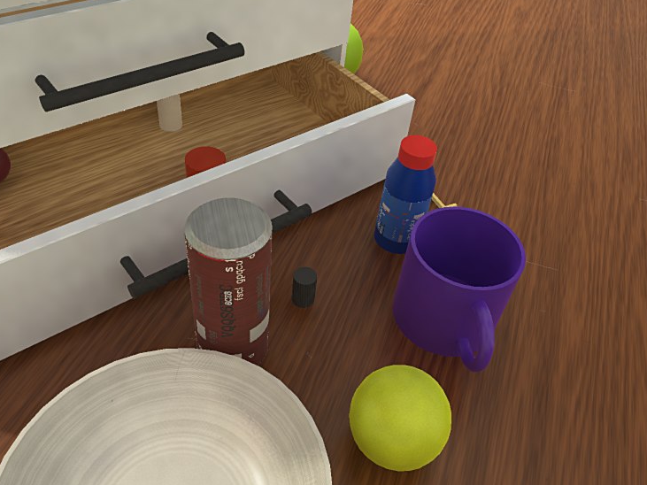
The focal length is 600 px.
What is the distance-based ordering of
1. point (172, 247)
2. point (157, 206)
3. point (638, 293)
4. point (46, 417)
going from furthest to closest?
1. point (638, 293)
2. point (172, 247)
3. point (157, 206)
4. point (46, 417)

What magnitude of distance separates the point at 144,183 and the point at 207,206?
221 mm

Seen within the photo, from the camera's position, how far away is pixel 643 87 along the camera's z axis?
808 millimetres

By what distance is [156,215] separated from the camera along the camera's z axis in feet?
1.43

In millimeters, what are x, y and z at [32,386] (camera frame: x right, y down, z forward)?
(-204, 101, 424)

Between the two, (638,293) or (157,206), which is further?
(638,293)

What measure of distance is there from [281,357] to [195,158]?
0.21m

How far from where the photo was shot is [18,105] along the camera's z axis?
1.397 ft

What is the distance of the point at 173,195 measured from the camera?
1.424 ft

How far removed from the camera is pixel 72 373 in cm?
43.3

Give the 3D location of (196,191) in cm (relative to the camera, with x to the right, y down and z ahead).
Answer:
(-9.5, -3.8, 44.6)

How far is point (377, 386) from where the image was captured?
1.239 feet

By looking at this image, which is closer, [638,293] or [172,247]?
[172,247]

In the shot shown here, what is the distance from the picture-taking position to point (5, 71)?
40.6 cm

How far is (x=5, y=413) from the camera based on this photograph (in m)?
0.41

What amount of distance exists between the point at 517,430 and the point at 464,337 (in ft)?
0.25

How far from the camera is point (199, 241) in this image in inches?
13.83

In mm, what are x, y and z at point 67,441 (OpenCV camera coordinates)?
(-159, 123, 375)

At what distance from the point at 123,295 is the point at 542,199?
42.1 centimetres

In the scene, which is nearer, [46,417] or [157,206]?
[46,417]

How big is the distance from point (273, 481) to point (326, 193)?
0.27m

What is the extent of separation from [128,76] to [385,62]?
44.2 centimetres

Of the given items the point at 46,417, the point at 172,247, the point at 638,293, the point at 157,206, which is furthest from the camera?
the point at 638,293
